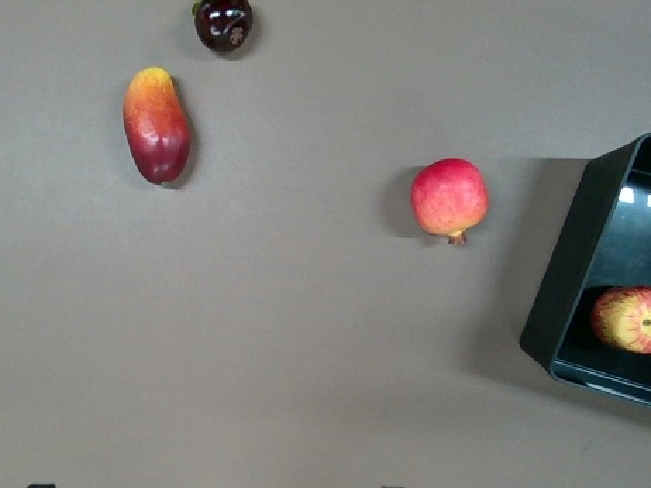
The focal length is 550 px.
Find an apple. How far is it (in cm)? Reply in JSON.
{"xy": [639, 319], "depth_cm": 54.4}
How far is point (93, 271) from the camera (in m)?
0.66
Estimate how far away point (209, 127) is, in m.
0.62
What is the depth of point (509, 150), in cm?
59.4
